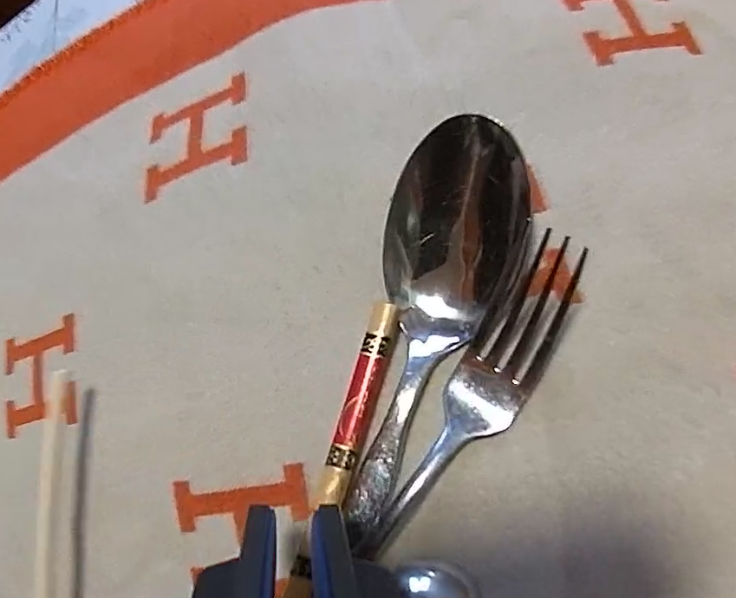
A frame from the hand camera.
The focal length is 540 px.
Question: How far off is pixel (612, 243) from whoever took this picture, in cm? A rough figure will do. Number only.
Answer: 14

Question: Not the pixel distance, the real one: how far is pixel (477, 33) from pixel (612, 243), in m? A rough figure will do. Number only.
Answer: 0.09

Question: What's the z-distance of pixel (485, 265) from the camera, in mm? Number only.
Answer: 133

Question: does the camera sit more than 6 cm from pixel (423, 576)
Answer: yes

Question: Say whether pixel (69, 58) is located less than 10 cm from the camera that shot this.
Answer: no

